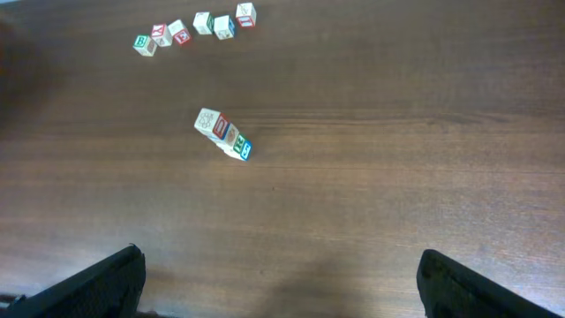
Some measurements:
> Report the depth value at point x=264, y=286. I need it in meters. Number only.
0.428
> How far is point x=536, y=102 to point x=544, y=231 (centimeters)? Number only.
18.3
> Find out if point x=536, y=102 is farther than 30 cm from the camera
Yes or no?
yes
